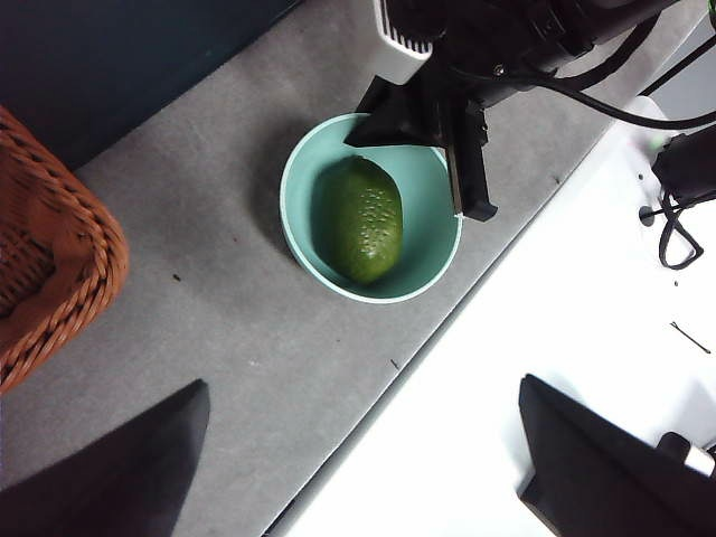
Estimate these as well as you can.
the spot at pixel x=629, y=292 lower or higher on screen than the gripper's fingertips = higher
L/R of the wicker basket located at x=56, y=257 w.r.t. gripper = left
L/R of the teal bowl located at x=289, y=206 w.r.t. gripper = left
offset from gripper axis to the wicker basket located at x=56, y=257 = 16.9 centimetres to the left / 2.1 centimetres down
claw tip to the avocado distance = 20.4 centimetres
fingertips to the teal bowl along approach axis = 20.5 centimetres
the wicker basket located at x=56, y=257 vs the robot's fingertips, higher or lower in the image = higher
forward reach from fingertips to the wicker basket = 15.7 centimetres
